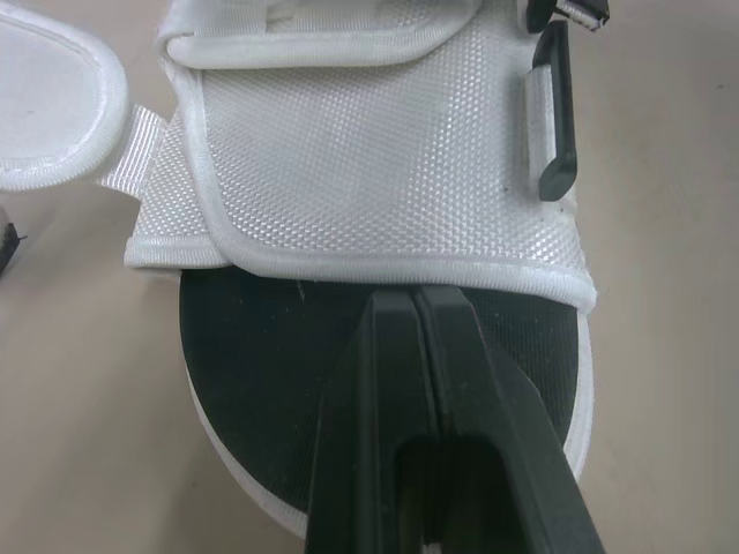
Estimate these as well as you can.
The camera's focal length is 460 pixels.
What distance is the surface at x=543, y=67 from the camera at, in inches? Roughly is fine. It's about 4 inches away.
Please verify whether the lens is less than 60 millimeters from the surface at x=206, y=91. no
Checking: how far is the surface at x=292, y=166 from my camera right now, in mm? Roughly 119 millimeters.
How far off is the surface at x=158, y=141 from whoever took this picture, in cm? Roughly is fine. It's roughly 13 centimeters from the lens.
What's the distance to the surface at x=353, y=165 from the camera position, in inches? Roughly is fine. About 4 inches from the camera.
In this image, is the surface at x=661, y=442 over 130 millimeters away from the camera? no
